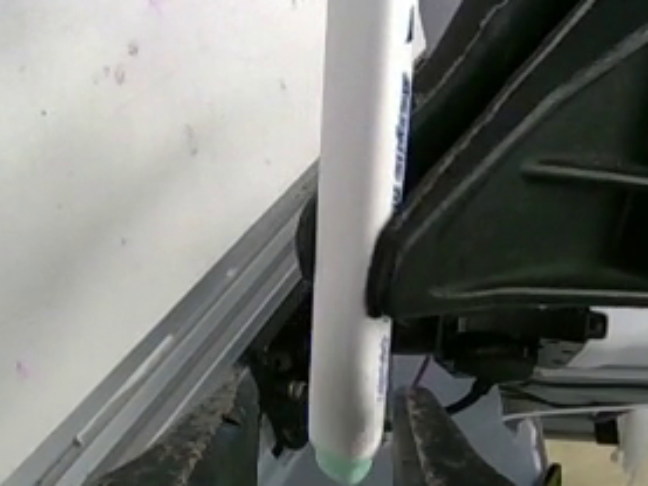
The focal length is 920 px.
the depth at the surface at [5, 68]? about 33.0 centimetres
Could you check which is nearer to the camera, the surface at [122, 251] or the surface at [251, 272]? the surface at [122, 251]
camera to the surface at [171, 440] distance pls about 11.5 centimetres
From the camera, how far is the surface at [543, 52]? about 15.6 centimetres
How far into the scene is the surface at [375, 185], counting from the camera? about 13.6 centimetres
